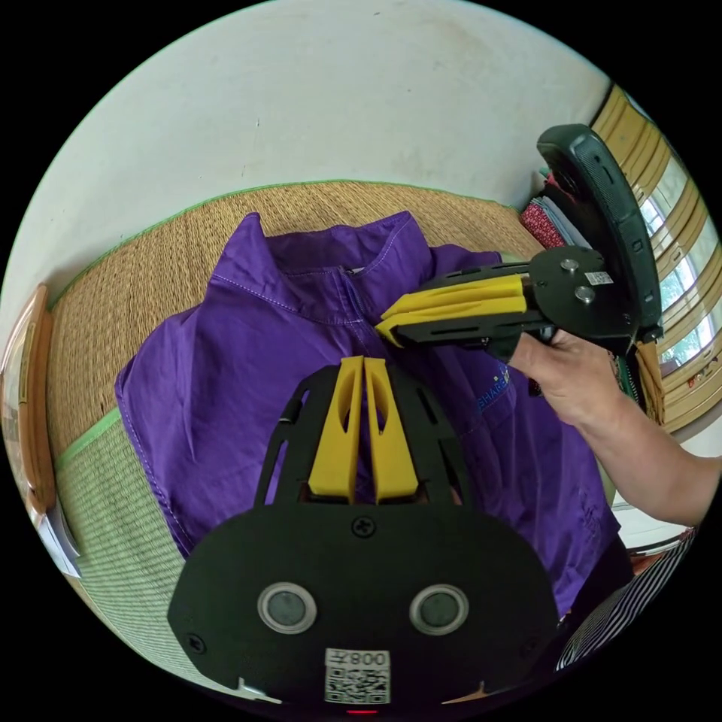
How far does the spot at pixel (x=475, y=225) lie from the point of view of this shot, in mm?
approx. 431 mm
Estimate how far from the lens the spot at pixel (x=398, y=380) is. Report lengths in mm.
approx. 105 mm
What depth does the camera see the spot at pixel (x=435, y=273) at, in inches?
approx. 8.9 in
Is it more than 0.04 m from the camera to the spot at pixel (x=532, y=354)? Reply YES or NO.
YES
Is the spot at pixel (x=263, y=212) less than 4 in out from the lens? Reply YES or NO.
NO
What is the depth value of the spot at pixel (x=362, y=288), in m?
approx. 0.197 m
